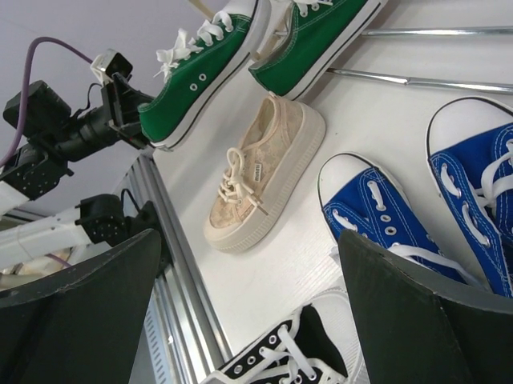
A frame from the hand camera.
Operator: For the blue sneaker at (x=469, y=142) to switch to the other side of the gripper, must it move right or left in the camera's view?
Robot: left
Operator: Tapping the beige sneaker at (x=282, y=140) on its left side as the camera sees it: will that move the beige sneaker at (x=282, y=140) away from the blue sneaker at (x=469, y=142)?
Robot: no
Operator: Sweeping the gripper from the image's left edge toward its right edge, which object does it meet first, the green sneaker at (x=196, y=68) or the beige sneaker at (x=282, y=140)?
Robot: the green sneaker
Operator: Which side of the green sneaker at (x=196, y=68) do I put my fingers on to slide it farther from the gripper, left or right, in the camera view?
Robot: right
